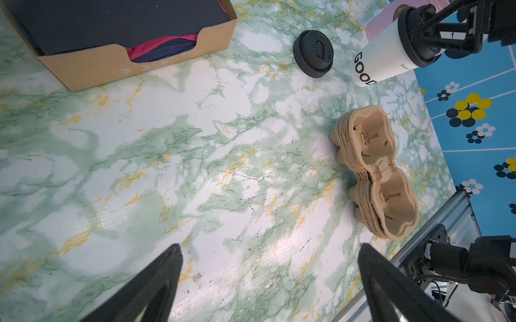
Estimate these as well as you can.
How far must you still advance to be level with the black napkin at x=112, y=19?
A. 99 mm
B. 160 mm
B.
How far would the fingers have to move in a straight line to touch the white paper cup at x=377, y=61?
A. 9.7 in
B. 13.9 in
B.
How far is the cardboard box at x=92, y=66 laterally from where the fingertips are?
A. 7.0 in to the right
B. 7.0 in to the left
B.
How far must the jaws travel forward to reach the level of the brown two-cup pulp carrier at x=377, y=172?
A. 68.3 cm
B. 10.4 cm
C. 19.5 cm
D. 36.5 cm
C.
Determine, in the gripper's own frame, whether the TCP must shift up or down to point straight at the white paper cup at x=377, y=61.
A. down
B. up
B.
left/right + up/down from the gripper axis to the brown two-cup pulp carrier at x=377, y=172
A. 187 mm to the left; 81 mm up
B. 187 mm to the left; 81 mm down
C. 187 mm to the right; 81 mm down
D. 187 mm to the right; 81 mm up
C.
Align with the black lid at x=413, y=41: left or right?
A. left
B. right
B.
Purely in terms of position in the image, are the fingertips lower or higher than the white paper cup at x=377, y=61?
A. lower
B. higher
A.
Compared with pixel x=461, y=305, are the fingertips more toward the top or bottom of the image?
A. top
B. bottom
A.
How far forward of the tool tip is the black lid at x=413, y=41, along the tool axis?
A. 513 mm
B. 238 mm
B.
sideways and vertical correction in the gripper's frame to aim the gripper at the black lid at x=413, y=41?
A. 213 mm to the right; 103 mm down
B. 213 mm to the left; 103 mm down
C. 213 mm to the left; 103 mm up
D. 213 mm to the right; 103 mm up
D.
